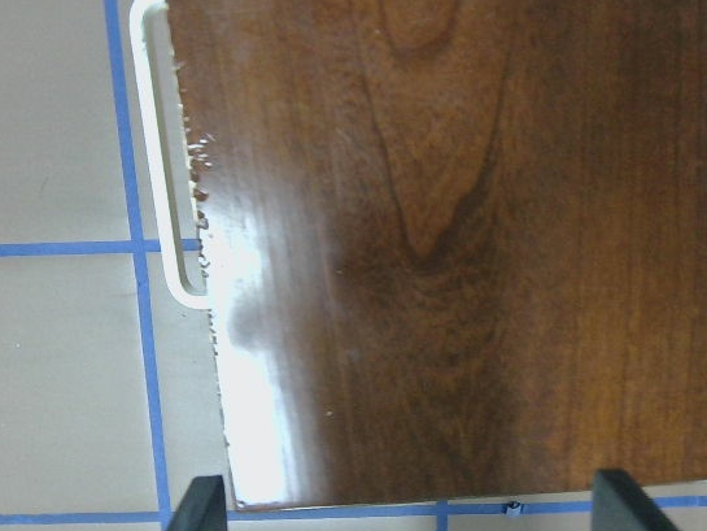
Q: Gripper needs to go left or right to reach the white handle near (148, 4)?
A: Relative to the end effector, the white handle near (148, 4) falls on the left.
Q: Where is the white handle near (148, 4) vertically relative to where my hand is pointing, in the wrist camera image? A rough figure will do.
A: According to the wrist camera, the white handle near (148, 4) sits relative to the claw's center line at 173 mm up.
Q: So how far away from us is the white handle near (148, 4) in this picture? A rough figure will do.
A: Looking through the camera, the white handle near (148, 4) is about 301 mm away.
